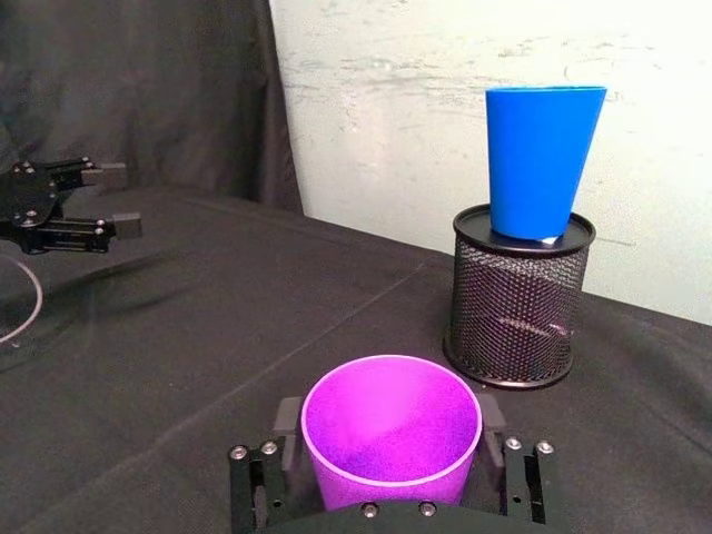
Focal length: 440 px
length estimate for the blue cup at [540, 127]	8 centimetres
the blue cup at [540, 127]/the purple cup at [392, 423] closer to camera	the purple cup
straight-line distance the blue cup at [540, 127] to the purple cup at [392, 423]	16 centimetres
